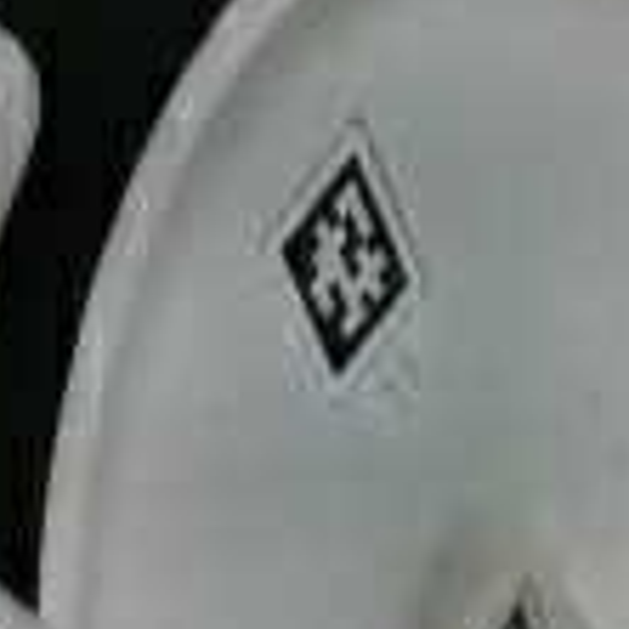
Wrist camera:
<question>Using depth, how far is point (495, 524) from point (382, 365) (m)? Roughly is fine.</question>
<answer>0.03</answer>
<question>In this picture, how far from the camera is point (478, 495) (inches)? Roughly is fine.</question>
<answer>8</answer>
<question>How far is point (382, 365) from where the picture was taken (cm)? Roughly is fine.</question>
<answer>19</answer>
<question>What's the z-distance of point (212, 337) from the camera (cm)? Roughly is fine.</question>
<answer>19</answer>
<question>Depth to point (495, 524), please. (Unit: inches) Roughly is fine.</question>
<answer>7</answer>
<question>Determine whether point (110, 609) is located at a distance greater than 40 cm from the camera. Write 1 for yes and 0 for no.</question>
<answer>0</answer>
